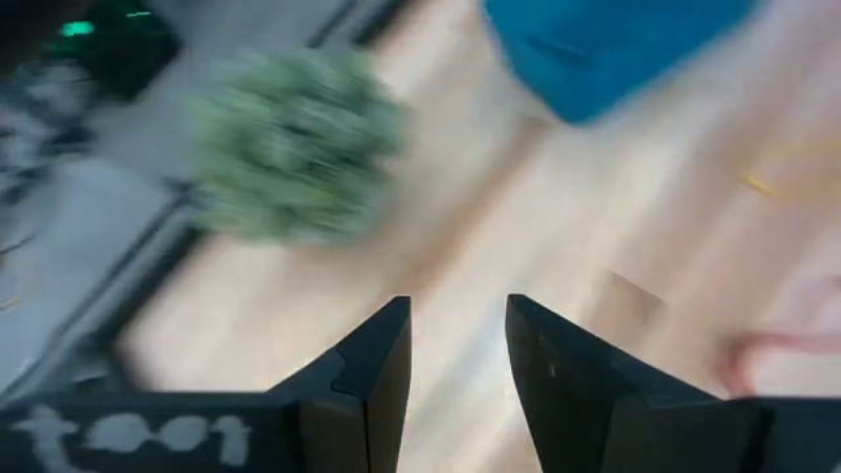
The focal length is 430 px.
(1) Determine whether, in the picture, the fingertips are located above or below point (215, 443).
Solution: above
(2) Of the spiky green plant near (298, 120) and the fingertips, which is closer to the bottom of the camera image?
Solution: the fingertips
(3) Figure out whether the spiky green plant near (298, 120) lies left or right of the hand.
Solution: left
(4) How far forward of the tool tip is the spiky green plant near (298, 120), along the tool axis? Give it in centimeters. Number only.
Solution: 15.2
